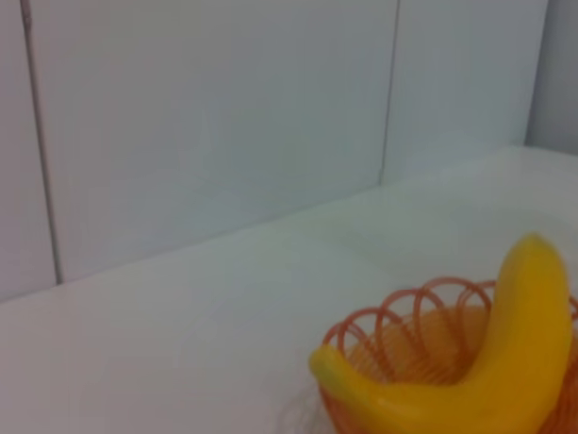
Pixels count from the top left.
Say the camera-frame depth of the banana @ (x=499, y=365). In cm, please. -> 26.1 cm
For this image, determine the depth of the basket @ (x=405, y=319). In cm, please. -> 32.2 cm
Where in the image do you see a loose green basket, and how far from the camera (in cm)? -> can't see any loose green basket
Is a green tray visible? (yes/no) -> no
